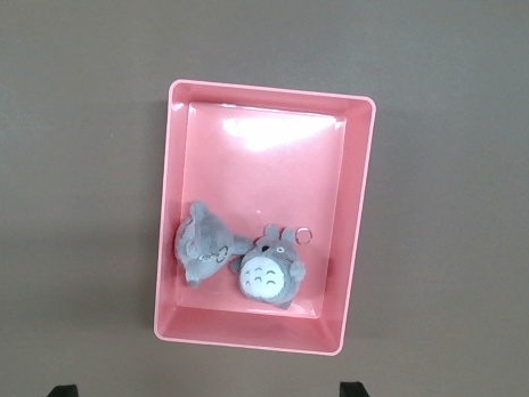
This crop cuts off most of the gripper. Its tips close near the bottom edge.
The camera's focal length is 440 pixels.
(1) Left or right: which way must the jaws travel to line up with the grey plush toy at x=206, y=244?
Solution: left
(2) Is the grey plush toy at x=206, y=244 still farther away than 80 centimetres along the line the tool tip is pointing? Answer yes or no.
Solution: no
